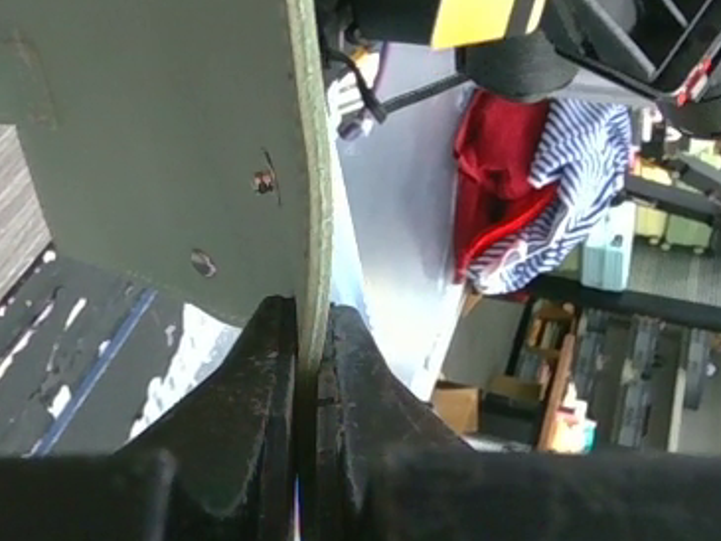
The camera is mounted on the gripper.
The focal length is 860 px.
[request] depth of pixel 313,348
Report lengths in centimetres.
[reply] Somewhere near 11.3 centimetres.
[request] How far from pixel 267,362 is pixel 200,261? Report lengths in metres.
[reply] That's roughly 0.078 metres.
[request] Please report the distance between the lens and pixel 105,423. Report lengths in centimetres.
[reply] Depth: 34.6 centimetres.
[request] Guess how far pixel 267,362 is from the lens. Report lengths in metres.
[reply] The depth is 0.106 metres.
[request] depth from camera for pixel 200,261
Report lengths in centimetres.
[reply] Roughly 18.0 centimetres.
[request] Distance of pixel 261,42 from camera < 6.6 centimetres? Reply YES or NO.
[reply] NO
